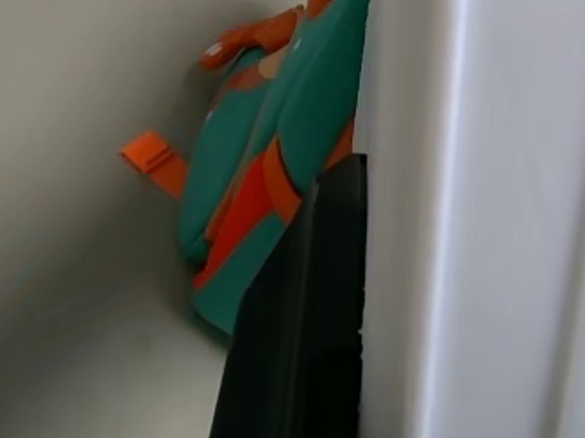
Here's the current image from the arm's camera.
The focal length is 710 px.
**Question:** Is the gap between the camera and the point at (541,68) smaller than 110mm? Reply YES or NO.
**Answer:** YES

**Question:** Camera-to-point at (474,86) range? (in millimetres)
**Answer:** 63mm

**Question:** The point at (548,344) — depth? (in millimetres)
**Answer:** 71mm

